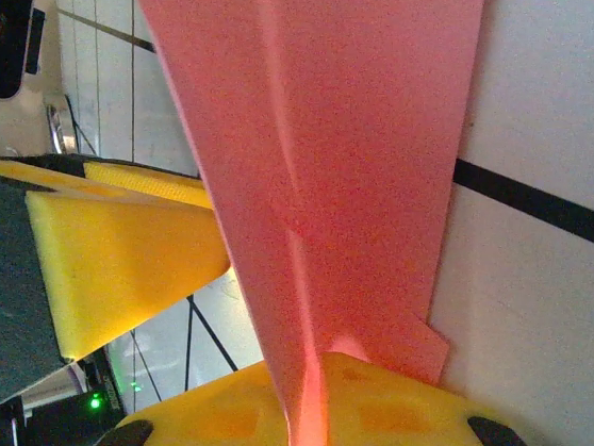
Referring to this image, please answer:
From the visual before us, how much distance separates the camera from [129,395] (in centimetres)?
35.0

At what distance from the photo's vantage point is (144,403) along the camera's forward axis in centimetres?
30.0

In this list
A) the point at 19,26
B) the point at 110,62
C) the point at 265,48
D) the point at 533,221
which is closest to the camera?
the point at 533,221

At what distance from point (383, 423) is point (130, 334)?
0.932 ft

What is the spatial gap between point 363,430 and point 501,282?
0.031 m

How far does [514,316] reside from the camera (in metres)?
0.065

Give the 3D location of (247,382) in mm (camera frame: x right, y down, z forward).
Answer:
(-9, 29, 76)

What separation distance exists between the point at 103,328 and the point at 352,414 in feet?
0.167

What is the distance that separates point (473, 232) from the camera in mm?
69

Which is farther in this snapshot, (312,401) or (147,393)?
(147,393)

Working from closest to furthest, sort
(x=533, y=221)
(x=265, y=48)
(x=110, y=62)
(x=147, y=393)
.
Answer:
1. (x=533, y=221)
2. (x=265, y=48)
3. (x=110, y=62)
4. (x=147, y=393)

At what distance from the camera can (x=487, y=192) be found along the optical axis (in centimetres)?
6.6

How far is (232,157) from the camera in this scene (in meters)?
0.081

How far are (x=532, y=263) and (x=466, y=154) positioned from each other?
0.020 meters

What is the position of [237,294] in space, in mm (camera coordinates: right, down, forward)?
(-21, 25, 147)

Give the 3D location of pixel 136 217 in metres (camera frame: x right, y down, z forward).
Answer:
(-0.032, -0.001, 0.085)

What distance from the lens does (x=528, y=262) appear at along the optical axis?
62 mm

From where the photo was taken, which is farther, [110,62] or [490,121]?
[110,62]

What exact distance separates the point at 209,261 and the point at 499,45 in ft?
0.226

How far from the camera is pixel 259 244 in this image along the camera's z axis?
0.271 ft

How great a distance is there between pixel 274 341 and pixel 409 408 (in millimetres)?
28

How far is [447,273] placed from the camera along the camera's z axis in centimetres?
7.4

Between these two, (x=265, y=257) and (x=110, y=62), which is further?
(x=110, y=62)
